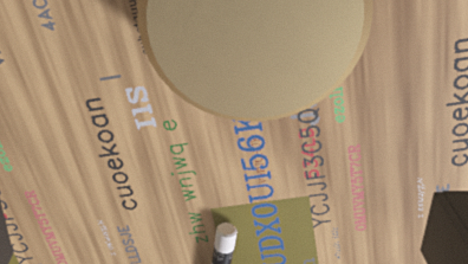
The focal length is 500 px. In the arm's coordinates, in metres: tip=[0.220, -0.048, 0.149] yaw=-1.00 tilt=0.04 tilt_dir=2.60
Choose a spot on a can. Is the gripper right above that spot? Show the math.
Can: at (254, 5)
Where the gripper would land: (225, 37)
Offset right in the picture ~ 0.010 m
Offset up in the picture ~ 0.012 m
Picture right, in the arm's axes = (cos(yaw), sin(yaw)) = (cos(-1.00), sin(-1.00)) = (0.540, -0.841)
Picture up, in the arm's axes = (-sin(yaw), cos(yaw)) = (0.841, 0.540)
Move = offset right * picture right + offset up * picture up = 0.010 * (0.540, -0.841) + 0.012 * (0.841, 0.540) = (0.015, -0.002) m
New position = tip + move = (0.220, -0.048) + (0.015, -0.002) = (0.235, -0.050) m
Length of the move = sqrt(0.015**2 + (-0.002)**2) = 0.015 m
Lined up (within 0.02 m)? 0.015 < 0.02, so yes
